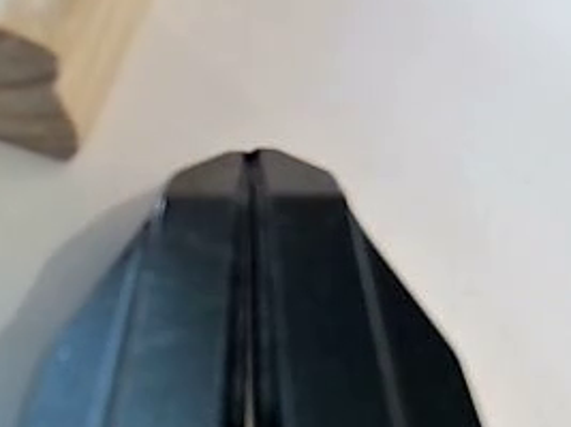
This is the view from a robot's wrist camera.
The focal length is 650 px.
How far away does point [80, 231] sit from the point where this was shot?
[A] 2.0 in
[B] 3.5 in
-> B
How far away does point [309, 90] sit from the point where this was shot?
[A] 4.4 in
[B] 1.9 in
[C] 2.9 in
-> A
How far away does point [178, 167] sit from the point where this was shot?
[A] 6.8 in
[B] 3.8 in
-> B
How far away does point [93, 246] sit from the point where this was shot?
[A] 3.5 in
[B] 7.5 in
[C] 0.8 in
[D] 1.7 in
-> A
